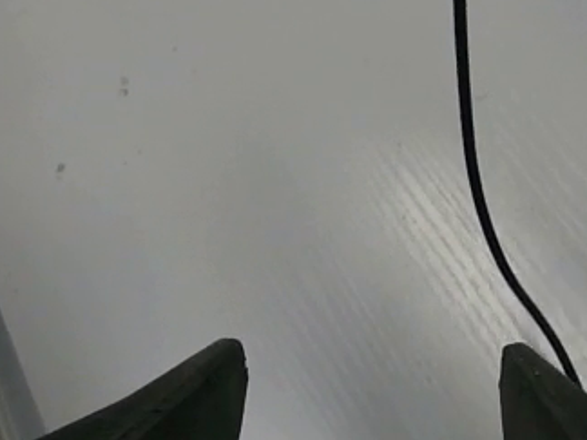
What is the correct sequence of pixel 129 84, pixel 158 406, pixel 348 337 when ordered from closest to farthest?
pixel 158 406 < pixel 348 337 < pixel 129 84

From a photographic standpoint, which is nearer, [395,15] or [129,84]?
[395,15]

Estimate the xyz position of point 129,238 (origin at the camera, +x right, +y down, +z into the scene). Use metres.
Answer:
(-0.058, 0.007, 0.268)

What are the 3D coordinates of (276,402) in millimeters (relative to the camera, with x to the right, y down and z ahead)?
(-5, 57, 221)

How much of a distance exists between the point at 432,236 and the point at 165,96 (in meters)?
0.125

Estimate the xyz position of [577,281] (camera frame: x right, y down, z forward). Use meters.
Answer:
(0.082, 0.018, 0.197)

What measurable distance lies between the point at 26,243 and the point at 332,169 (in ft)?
0.410

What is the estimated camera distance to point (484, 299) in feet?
0.677

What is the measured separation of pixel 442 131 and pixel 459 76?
0.021m

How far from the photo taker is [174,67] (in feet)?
0.958

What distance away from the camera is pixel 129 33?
30.9cm

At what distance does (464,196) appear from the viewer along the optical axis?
222mm

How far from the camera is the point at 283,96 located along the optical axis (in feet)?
0.870

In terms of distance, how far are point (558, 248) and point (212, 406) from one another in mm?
123

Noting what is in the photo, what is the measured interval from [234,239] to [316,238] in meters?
0.030

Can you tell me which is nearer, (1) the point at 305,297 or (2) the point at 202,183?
(1) the point at 305,297

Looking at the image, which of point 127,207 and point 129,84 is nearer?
point 127,207

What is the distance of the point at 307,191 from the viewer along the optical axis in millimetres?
246

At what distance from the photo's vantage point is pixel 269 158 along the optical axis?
0.844 ft

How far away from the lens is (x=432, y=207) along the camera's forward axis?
225mm

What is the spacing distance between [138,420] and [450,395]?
122 millimetres

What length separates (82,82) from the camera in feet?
1.012

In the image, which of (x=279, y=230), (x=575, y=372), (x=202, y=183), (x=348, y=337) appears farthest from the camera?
(x=202, y=183)
